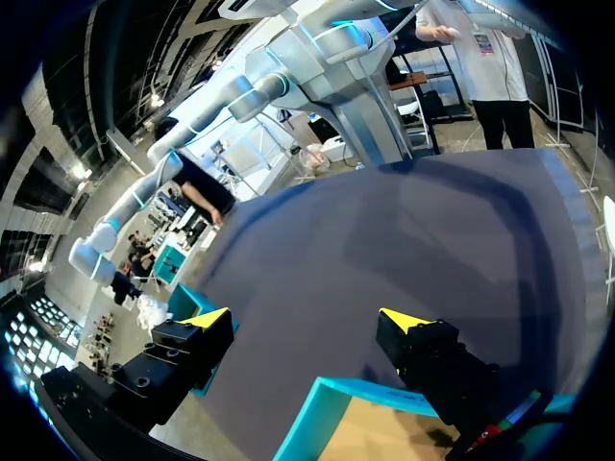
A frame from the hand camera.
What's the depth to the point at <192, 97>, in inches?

60.3 inches.

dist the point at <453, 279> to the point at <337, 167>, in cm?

Approximately 233.2 centimeters.

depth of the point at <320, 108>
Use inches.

The point at <320, 108> sits about 32.2 inches away.

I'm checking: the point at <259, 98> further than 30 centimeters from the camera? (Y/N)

Y.

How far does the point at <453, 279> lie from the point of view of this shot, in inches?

The depth is 12.2 inches.

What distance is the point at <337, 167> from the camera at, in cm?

Roughly 244.2 centimeters.

